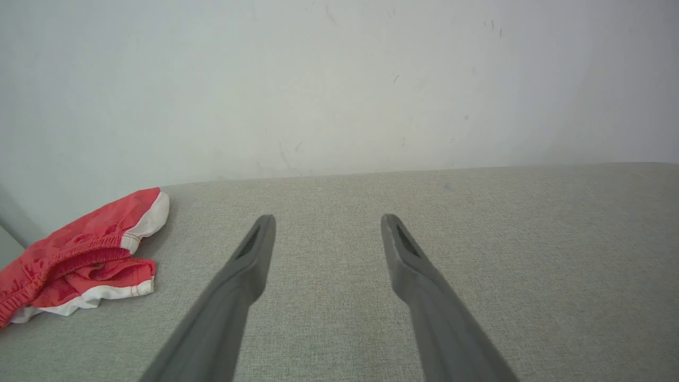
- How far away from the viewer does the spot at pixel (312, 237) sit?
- 12.3 inches
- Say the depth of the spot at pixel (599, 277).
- 9.6 inches
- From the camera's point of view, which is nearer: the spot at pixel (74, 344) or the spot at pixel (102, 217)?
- the spot at pixel (74, 344)
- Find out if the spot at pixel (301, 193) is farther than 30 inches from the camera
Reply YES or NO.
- NO
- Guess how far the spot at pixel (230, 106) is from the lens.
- 20.4 inches
